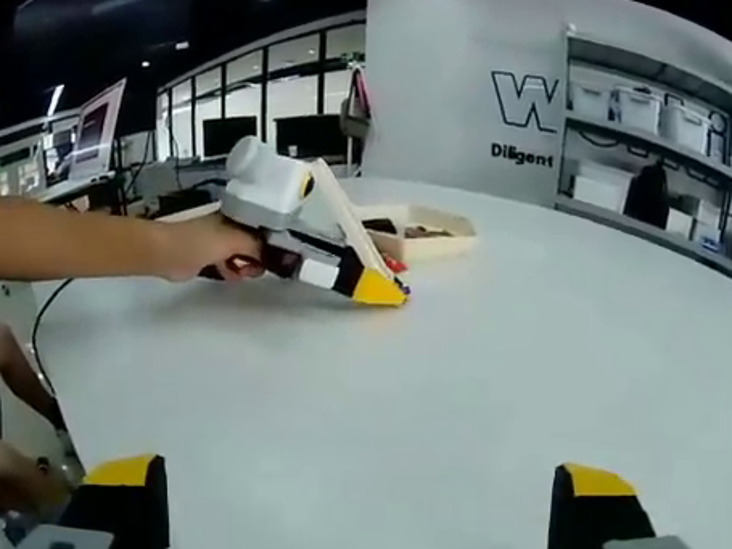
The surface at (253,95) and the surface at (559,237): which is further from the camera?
The surface at (253,95).
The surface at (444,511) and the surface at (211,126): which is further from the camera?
The surface at (211,126).
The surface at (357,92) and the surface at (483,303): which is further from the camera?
The surface at (357,92).
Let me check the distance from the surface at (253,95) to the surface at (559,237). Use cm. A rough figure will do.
441 cm.
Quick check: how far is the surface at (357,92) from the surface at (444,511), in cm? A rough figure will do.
291 cm.
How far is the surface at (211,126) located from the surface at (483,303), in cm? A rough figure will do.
278 cm.
